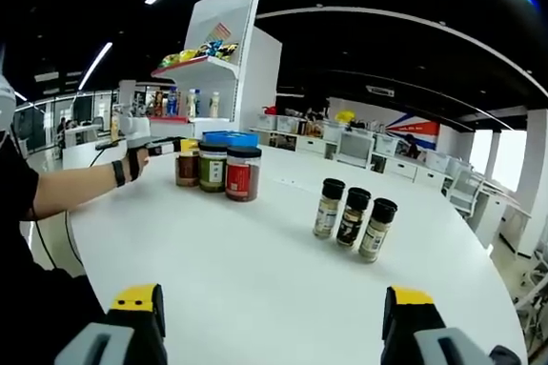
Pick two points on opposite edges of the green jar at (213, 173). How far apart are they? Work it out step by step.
Physical size ≈ 12.4 cm
Edge pixels: (213, 143), (213, 192)
Apparent size = 192 − 143 = 49 px
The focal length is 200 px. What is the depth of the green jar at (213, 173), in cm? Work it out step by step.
Distance = focal length × physical size / apparent size = 200 × 12.4 / 49 = 50.6 cm
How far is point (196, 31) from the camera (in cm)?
120.9
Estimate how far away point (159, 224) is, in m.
0.337
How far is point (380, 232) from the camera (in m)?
0.283
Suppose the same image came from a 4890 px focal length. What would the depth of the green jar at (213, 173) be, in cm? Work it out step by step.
Distance = focal length × physical size / apparent size = 4890 × 12.4 / 49 = 1237.5 cm
